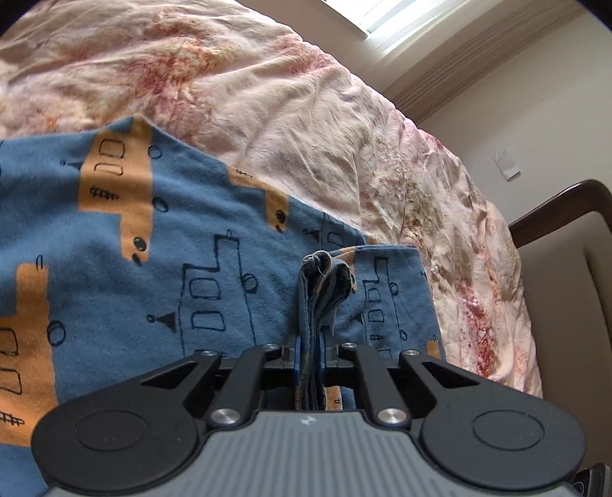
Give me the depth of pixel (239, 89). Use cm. 21.4cm
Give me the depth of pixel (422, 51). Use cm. 111.6cm
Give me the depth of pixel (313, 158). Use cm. 24.7cm
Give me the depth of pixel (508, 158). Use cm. 105.4cm
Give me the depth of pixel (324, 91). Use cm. 31.6cm
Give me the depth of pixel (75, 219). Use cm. 9.8cm
